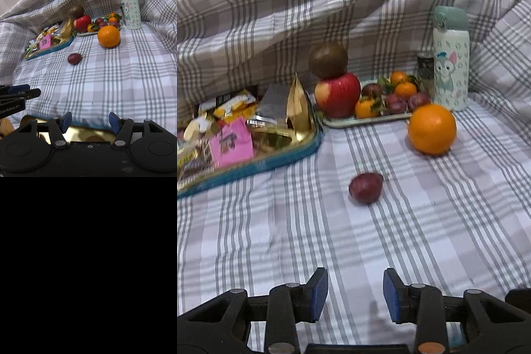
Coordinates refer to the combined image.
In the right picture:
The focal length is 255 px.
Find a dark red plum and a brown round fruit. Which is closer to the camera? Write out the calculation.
Dark red plum: at (366, 187), depth ≈ 28.7 cm
Brown round fruit: at (329, 59), depth ≈ 32.5 cm
Comparison: 28.7 < 32.5
Closer: dark red plum
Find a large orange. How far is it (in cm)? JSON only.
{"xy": [431, 129], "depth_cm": 30.7}
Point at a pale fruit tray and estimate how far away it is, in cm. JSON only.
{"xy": [366, 120], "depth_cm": 38.3}
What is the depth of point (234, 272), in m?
0.261
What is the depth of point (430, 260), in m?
0.257
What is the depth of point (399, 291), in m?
0.107
